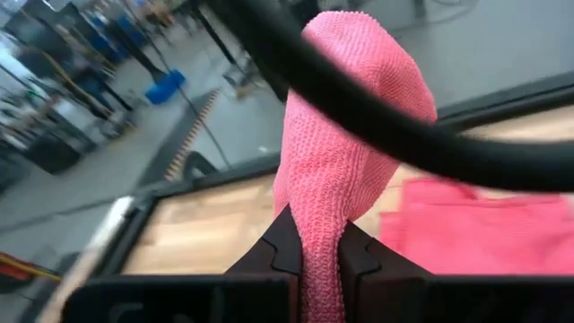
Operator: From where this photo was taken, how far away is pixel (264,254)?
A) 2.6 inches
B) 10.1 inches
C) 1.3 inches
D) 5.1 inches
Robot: A
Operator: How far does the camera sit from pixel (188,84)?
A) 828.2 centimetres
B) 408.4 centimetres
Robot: B
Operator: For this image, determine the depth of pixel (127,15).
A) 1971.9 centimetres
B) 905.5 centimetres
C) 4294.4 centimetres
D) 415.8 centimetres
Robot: D
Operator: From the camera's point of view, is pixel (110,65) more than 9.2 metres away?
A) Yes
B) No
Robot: B
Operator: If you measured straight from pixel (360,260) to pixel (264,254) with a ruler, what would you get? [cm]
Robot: 2.1 centimetres
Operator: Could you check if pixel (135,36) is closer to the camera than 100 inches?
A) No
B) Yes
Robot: A
